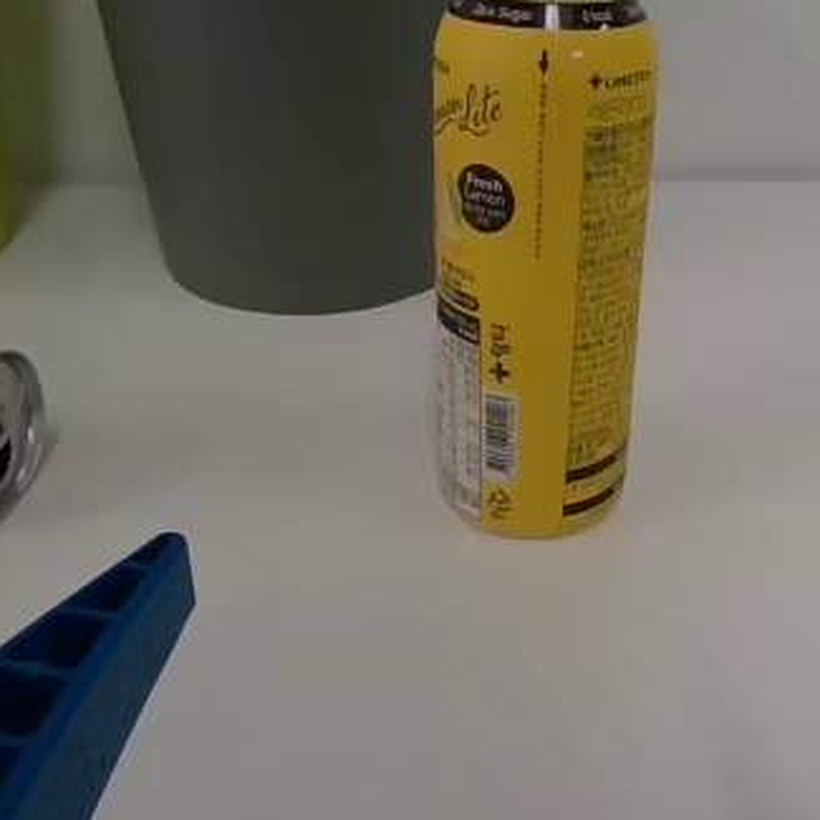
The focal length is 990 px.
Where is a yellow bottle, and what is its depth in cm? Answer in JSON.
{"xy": [543, 97], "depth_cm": 25.2}
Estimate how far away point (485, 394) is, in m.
0.294
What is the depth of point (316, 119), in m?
0.402
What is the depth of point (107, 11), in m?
0.407
